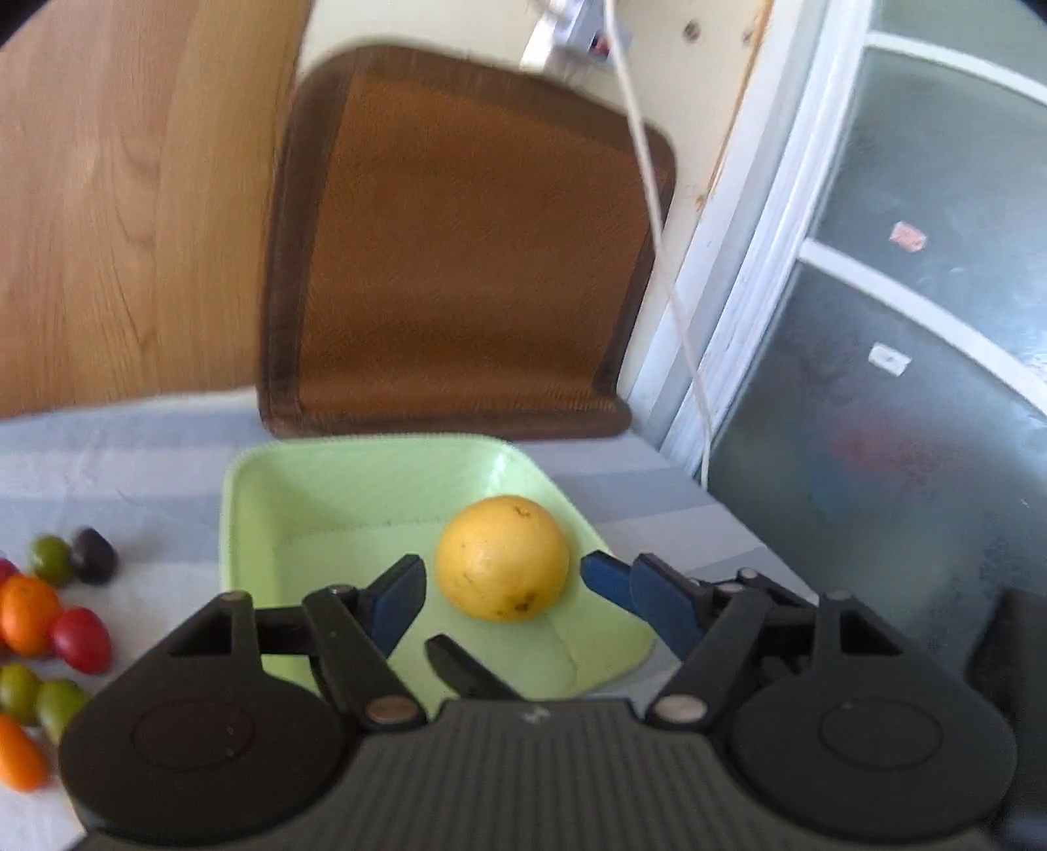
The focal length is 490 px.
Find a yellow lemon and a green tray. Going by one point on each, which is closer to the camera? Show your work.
Yellow lemon: at (502, 557), depth ≈ 20.9 cm
Green tray: at (326, 497), depth ≈ 25.3 cm
Compare the depths: 20.9 < 25.3
Closer: yellow lemon
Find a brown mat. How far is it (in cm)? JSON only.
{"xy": [472, 261], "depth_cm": 38.5}
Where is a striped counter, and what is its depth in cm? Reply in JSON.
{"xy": [131, 472], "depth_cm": 24.5}
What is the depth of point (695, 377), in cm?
38.6
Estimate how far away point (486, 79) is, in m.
0.283
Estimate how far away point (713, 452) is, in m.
0.546
